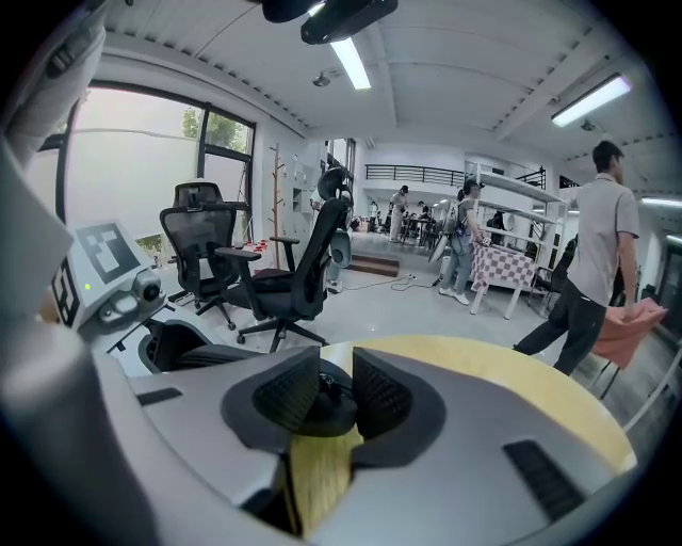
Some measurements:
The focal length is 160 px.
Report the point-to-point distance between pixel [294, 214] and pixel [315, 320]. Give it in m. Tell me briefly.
Straight-line distance, pixel [294, 214] to pixel [315, 320]: 1.98 metres.
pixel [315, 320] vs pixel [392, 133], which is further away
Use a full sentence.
When pixel [315, 320] and pixel [392, 133] are compared by camera distance, the farther is pixel [392, 133].
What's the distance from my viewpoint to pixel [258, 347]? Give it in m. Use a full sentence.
Pixel [258, 347] appears at a camera distance of 1.02 metres.
